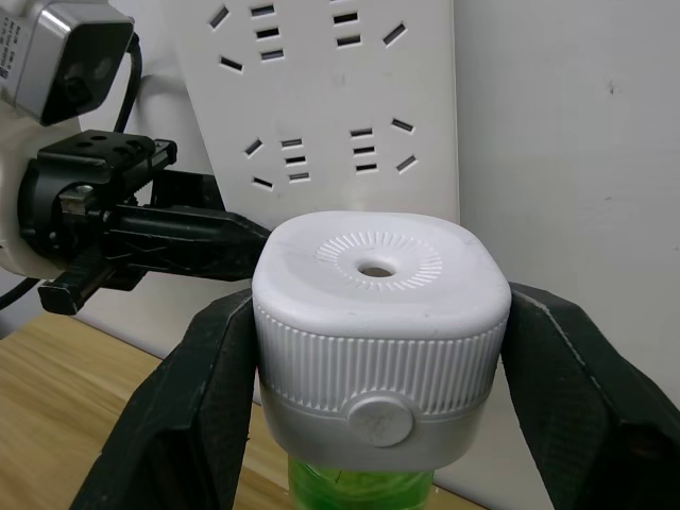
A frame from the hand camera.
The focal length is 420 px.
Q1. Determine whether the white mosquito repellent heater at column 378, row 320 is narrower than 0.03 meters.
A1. no

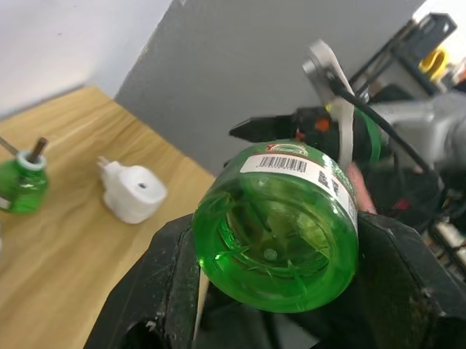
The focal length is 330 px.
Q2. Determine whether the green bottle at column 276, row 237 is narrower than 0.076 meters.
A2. yes

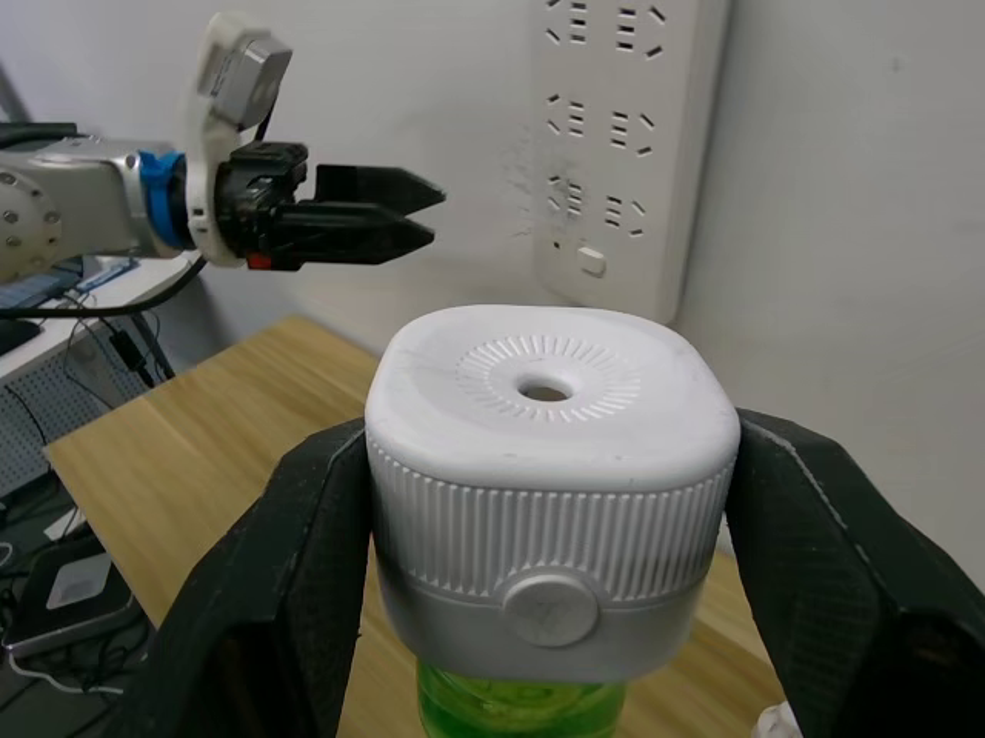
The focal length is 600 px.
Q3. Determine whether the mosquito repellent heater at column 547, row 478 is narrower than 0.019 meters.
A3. no

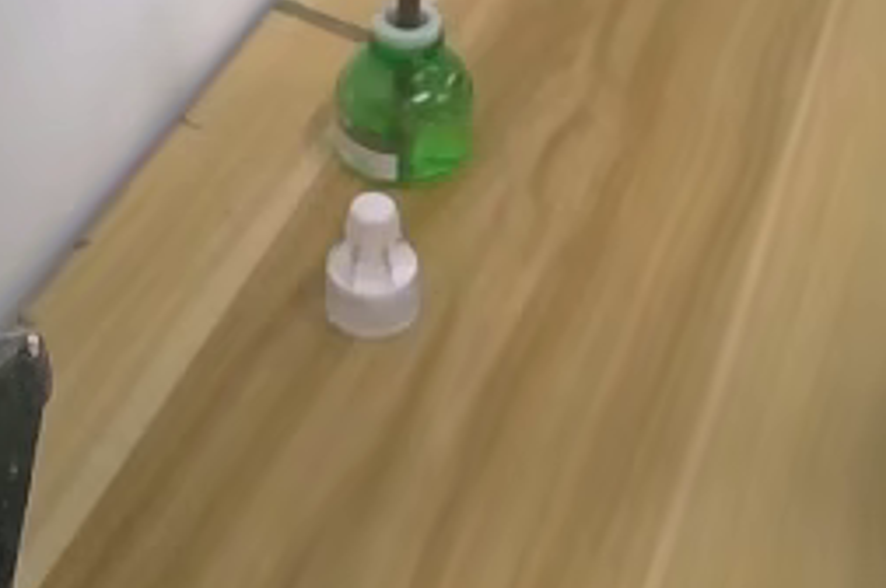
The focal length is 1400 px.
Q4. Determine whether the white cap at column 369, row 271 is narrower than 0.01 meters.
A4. no

